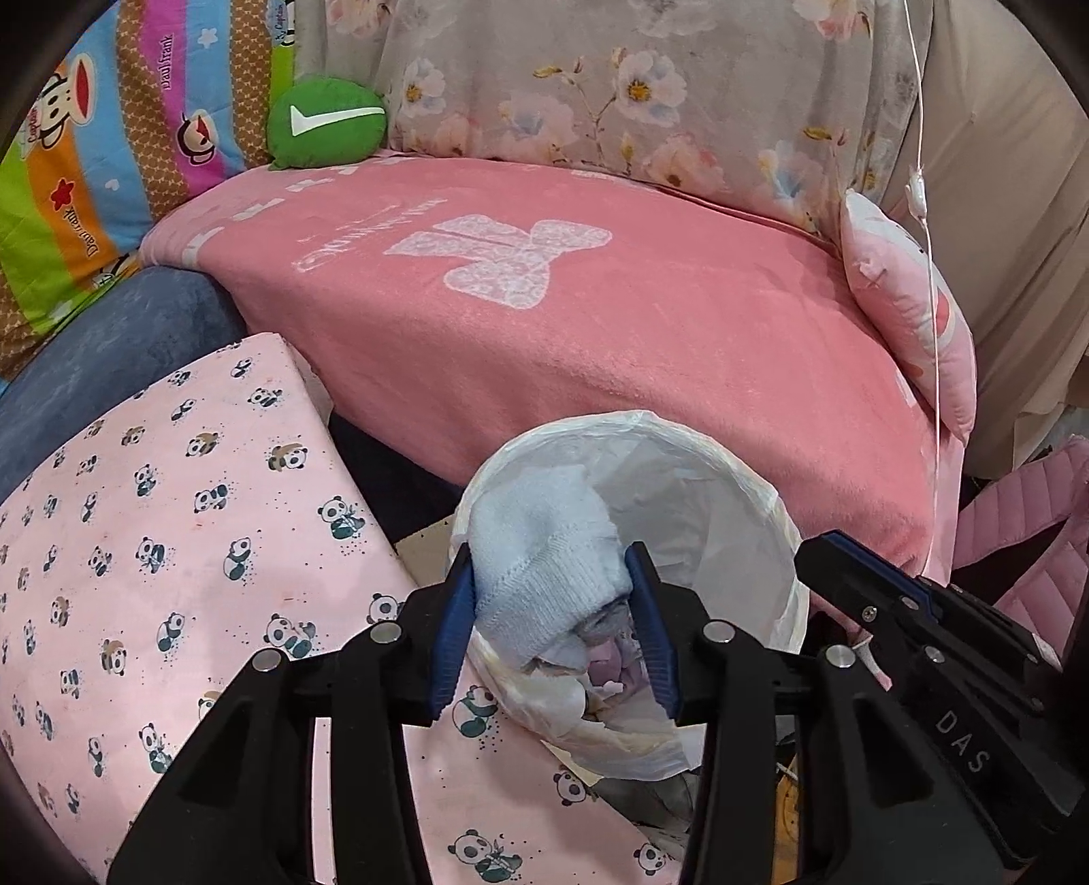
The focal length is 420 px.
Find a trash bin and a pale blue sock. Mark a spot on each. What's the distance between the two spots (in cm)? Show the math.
Trash bin: pixel (763, 497), depth ≈ 29.2 cm
Pale blue sock: pixel (545, 572), depth ≈ 9.6 cm
Difference across the image ≈ 16.3 cm
Depth difference = 29.2 - 9.6 = 19.6 cm
Straight-line distance = √(difference across the image² + depth difference²) = √(16.3² + 19.6²) = 25.5 cm
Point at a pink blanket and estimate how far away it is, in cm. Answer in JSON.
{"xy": [579, 327], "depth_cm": 36.3}
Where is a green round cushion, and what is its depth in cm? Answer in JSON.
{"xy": [327, 123], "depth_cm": 72.8}
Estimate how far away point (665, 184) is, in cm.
76.5
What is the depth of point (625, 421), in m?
0.325
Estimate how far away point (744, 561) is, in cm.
30.9
